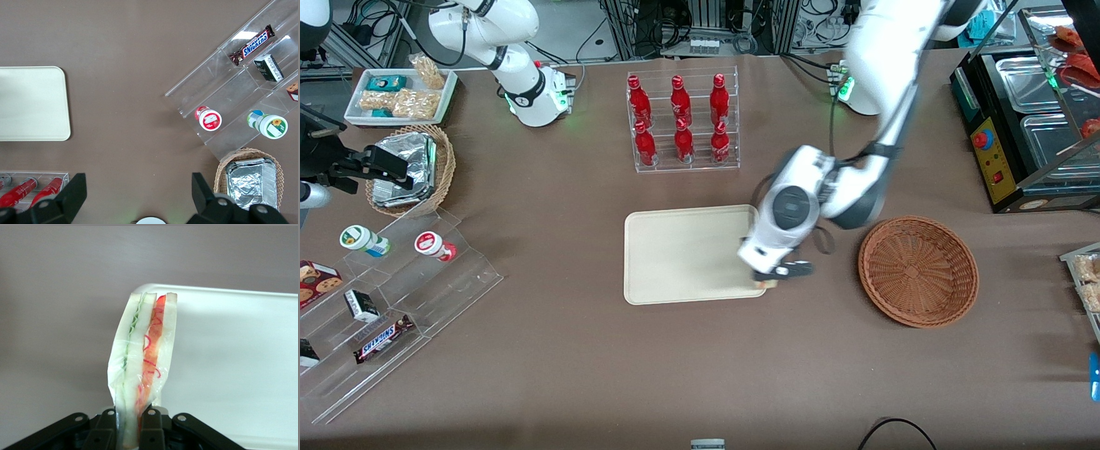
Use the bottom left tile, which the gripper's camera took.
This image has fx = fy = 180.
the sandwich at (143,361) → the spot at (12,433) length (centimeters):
36.5
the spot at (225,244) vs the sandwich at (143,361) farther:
spot at (225,244)
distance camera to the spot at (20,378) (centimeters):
30.1
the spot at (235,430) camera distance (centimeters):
31.5
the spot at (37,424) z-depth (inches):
12.9
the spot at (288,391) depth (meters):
0.289
